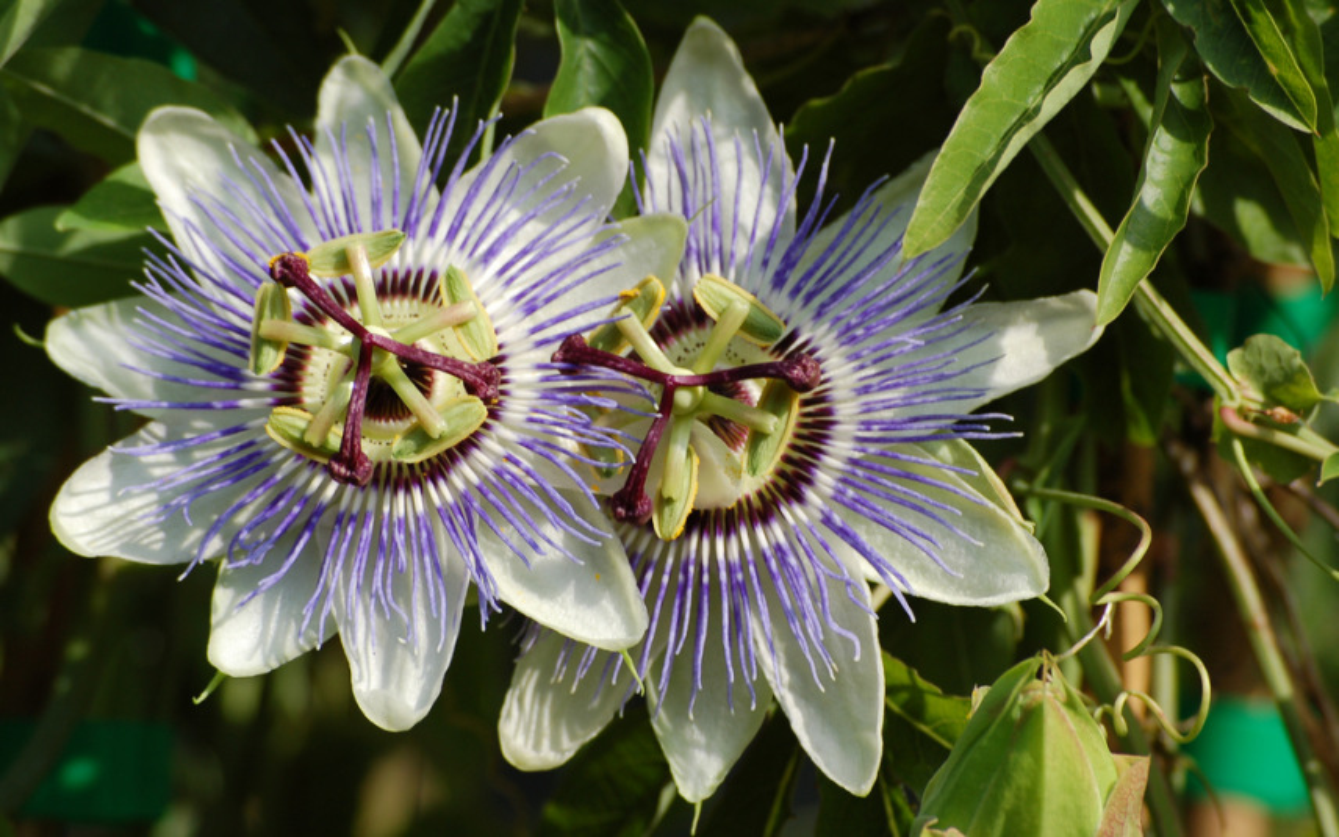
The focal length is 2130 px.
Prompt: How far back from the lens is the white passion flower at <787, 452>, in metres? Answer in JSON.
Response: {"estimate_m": 0.259}

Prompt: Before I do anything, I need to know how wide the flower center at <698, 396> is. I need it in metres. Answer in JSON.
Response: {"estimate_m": 0.030}

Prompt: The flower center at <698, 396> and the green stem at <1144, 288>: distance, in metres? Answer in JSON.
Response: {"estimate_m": 0.056}

